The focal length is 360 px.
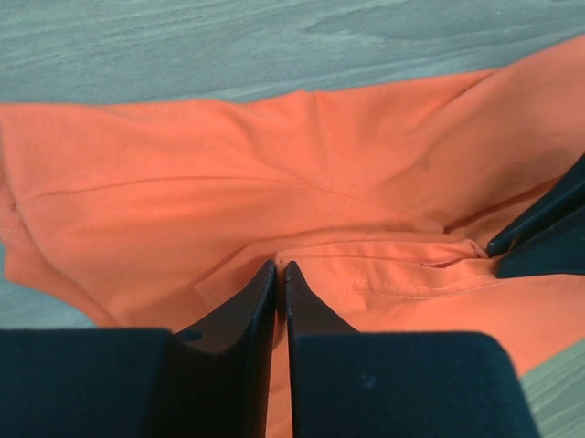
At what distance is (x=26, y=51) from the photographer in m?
0.172

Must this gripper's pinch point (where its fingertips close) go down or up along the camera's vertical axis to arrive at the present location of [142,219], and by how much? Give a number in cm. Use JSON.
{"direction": "up", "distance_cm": 2.1}

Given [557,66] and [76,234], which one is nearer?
[76,234]

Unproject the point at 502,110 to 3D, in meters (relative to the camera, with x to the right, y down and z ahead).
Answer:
(0.133, -0.072, 0.227)

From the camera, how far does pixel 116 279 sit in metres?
0.166

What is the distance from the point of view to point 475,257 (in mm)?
191

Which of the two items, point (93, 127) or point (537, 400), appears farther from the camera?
point (537, 400)

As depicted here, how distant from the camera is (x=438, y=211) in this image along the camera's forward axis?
0.218 metres

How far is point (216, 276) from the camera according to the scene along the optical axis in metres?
0.175

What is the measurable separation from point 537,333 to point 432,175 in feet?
0.435

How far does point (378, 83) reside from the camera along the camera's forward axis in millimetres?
221

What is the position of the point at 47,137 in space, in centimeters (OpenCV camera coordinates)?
(-11.0, -3.8, 15.7)

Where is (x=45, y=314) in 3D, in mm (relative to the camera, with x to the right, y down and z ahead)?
(-120, 44, 171)

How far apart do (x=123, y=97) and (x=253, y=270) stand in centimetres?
11.1

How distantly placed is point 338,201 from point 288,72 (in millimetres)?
80

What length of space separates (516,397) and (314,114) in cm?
18.3

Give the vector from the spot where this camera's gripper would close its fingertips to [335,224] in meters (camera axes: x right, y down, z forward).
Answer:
(0.028, -0.018, 0.047)

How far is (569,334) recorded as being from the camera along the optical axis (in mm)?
248

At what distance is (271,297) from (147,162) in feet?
0.355

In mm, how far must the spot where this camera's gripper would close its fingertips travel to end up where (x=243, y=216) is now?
46

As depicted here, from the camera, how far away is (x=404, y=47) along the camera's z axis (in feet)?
0.742

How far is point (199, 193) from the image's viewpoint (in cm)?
17.9

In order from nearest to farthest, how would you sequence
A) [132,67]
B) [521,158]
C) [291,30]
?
[132,67], [291,30], [521,158]

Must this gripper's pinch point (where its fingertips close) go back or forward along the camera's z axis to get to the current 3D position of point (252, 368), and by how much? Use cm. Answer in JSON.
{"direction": "back", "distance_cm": 8.5}

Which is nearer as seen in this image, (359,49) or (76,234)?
(76,234)

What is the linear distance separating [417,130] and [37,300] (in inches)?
8.73

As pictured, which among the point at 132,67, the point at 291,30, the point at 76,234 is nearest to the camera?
the point at 76,234
